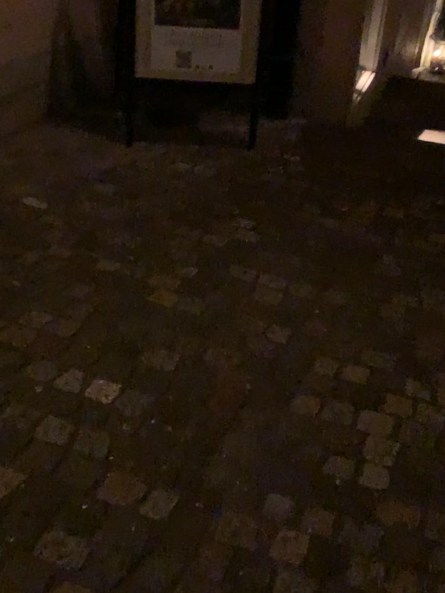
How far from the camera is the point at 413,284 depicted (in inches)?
107

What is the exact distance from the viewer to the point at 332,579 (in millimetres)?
1576

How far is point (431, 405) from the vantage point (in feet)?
6.90

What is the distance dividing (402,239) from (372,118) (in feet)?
5.30

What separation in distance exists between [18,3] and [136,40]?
515 millimetres

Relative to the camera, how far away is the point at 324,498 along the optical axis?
1780mm

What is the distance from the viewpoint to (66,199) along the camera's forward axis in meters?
3.00

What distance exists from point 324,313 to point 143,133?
168 cm

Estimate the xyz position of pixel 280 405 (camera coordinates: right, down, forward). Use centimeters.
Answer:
(15, 29, 207)

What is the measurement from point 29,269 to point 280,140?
5.92ft

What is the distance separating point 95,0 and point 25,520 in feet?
9.19

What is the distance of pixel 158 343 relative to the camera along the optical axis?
7.38 feet

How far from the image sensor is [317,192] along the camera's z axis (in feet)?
11.1

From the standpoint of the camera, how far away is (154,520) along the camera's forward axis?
1.68 m

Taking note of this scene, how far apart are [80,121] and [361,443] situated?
2.41 meters

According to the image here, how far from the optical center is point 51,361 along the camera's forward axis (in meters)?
2.11

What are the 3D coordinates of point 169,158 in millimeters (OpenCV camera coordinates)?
(-237, -618, 3507)

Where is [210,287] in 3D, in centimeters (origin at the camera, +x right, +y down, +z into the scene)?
(-4, -3, 255)
